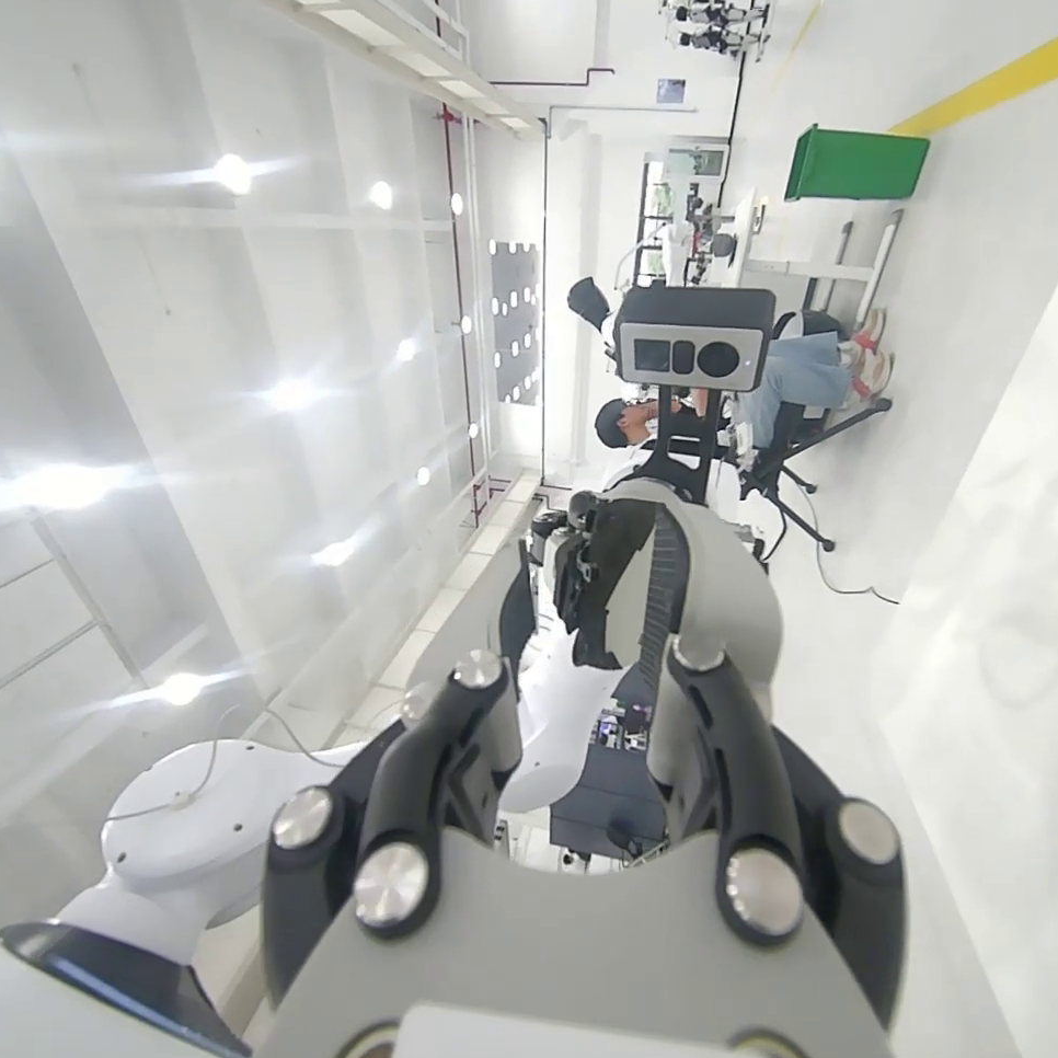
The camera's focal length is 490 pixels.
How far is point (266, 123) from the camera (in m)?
3.447
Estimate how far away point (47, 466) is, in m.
2.678
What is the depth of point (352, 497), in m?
4.581
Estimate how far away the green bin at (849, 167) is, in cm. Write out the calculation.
True span ~ 48.3 cm
Opposite edges: (793, 162), (918, 177)
Span in the image = sqrt((918 - 793)**2 + (177 - 162)**2) = 126 px
Distance from the camera = focal length * true span / span in the image = 490 * 48.3 / 126 = 187.8 cm
